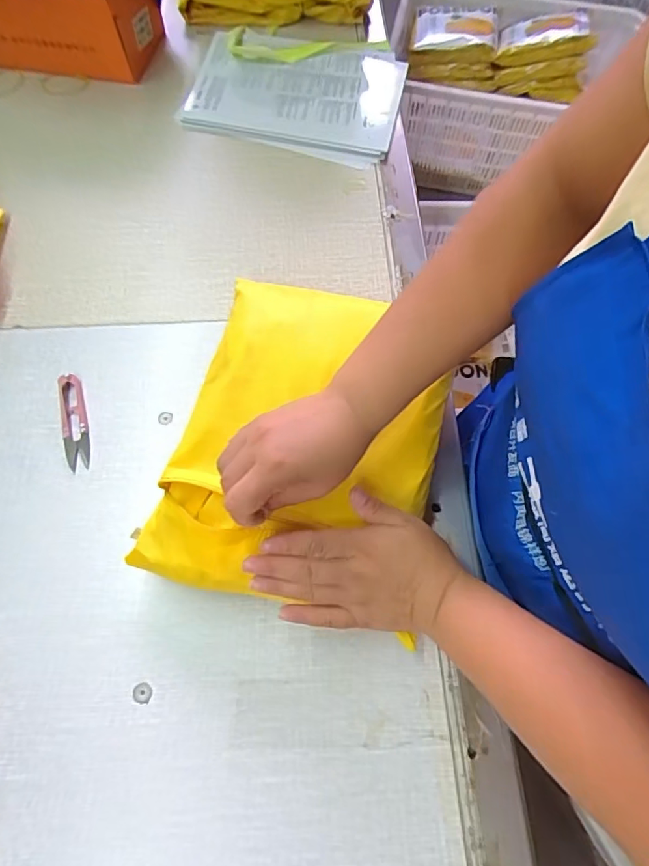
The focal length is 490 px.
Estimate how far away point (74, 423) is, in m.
0.487
